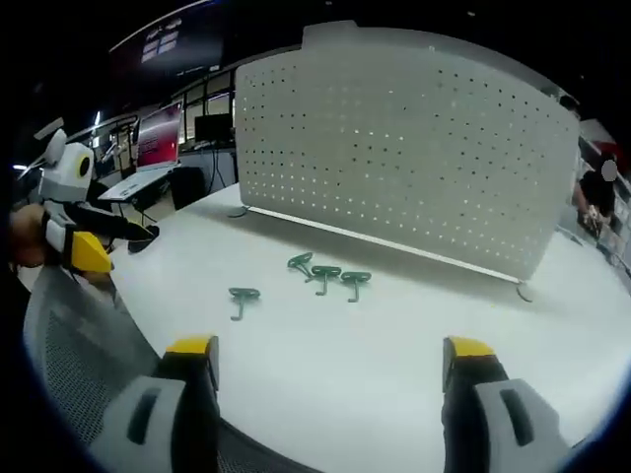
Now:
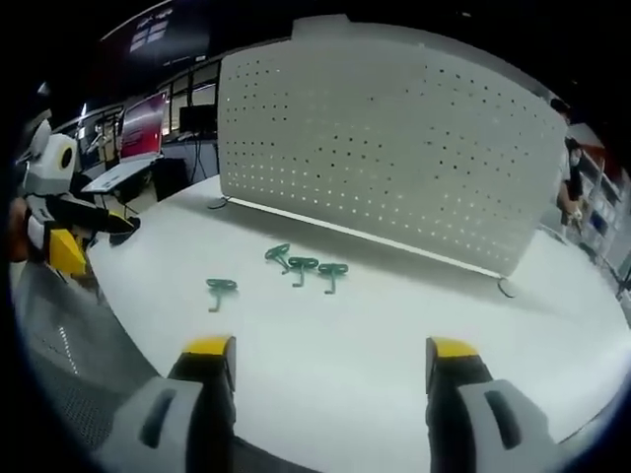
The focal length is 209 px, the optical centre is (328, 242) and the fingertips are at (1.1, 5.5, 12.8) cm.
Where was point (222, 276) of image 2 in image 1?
[245, 285]
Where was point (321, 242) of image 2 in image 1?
[344, 251]
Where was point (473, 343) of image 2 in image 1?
[490, 343]
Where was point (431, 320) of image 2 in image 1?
[451, 326]
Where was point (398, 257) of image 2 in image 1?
[420, 264]
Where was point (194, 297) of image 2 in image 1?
[217, 305]
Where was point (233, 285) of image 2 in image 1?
[256, 293]
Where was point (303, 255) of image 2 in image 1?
[326, 264]
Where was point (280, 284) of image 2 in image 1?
[303, 292]
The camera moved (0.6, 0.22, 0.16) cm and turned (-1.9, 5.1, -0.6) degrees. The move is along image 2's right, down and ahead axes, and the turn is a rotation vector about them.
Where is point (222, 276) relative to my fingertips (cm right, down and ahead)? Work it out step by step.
Same point in image 1: (245, 285)
Lens distortion: small
With the camera's turn undone = (245, 285) rotated by (1.9, -5.1, 0.6) degrees = (223, 278)
Shift in y = 278 - 276 = 2 px, too small to triangulate
Depth by eye ~ 27.9 cm
Right of the camera ~ -15.7 cm
Down from the camera ~ 5.1 cm
From the fingertips = (right, down, depth) - fingertips = (-15.7, 5.1, 27.9) - (1.1, 5.5, 12.8) = (-16.8, -0.4, 15.1) cm
Is that point where the fingertips would close? no
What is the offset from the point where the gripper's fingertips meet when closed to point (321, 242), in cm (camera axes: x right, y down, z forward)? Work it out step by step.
Same point in image 1: (344, 251)
Lens distortion: small
With the camera's turn undone = (344, 251) rotated by (1.9, -5.1, 0.6) degrees = (325, 244)
Shift in x = 325 - 321 = 4 px, too small to triangulate
Depth by eye ~ 37.9 cm
Right of the camera ~ -1.1 cm
Down from the camera ~ 0.2 cm
From the fingertips = (right, down, depth) - fingertips = (-1.1, 0.2, 37.9) - (1.1, 5.5, 12.8) = (-2.2, -5.3, 25.1) cm
Is that point where the fingertips would close? no
